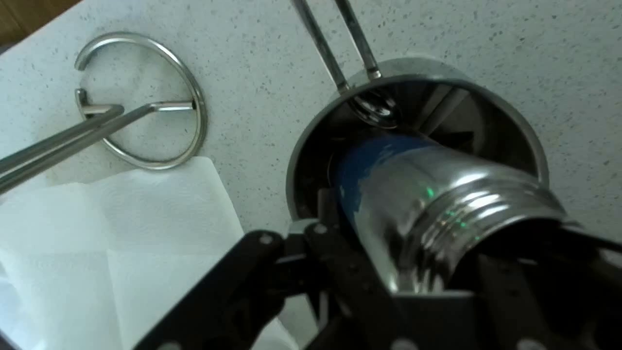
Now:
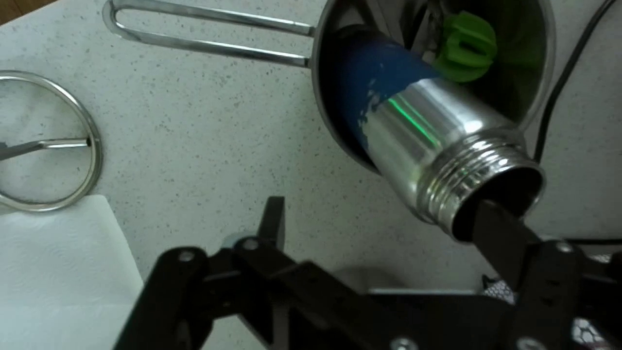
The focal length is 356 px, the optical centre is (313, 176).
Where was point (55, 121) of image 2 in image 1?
[163, 83]
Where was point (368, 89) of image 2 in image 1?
moved
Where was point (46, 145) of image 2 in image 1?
[157, 107]
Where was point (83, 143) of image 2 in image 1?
[189, 106]
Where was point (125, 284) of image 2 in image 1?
[230, 237]
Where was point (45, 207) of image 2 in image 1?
[160, 165]
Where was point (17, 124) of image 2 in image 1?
[130, 86]
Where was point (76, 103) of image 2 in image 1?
[180, 65]
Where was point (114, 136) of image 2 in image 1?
[217, 99]
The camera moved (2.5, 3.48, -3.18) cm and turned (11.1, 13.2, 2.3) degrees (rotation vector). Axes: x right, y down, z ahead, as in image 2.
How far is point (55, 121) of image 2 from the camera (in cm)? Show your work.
Same point in image 1: (163, 83)
Lens distortion: small
Without the rotation = (163, 83) rotated by (-11.1, -13.2, -2.3) degrees = (58, 155)
Shift in y = 155 - 121 = 34 px
Pixels from centre = 155 - 176 = -21 px
Depth = (focal length · move down - pixels from centre · move ahead) / shift = (356 · 3.48 - (-21) · (-3.18)) / 34 = (1238.88 - 66.78) / 34 = 1172.1 / 34 = 34.5 cm
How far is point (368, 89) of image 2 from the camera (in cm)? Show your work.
Same point in image 1: it moved, so can't triangulate
Estimated depth ≈ 23.3 cm
